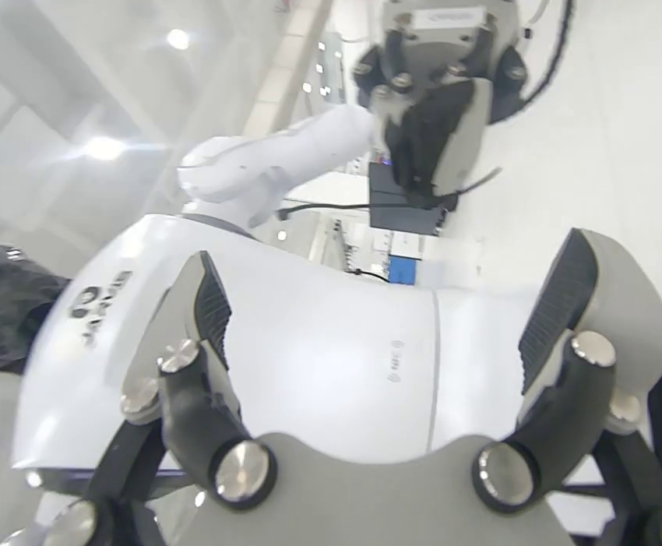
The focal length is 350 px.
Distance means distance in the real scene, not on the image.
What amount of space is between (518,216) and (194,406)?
2922 millimetres

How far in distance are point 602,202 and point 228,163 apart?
175.9 cm

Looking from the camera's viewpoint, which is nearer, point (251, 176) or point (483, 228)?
point (251, 176)

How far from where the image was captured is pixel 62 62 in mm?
4024

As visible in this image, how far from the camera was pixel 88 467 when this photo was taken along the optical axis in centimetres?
34.6

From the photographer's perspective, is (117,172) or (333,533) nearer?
(333,533)

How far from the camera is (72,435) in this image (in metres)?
0.344

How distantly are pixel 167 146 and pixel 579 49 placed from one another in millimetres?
5144

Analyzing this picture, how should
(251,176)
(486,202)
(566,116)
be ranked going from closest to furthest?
(251,176), (566,116), (486,202)

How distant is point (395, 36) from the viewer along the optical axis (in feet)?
0.492

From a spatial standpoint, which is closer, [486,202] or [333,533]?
[333,533]

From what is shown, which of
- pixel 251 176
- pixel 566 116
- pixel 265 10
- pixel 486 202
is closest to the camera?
pixel 251 176

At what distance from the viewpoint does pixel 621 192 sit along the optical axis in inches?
53.15

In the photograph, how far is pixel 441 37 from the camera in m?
0.145

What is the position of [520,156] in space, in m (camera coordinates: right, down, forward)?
(1.580, -0.976, 2.578)

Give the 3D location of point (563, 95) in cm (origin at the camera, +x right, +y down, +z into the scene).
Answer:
(152.6, -116.6, 194.0)

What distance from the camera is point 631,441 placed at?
0.066 m

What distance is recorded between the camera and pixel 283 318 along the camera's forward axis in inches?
14.76

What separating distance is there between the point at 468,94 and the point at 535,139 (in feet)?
9.276

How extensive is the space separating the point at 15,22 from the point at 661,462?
5533mm

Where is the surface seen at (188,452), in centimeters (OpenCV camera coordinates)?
(-2.5, 3.2, 7.4)

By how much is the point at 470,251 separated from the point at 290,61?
4448 mm

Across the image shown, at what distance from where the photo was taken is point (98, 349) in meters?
0.349
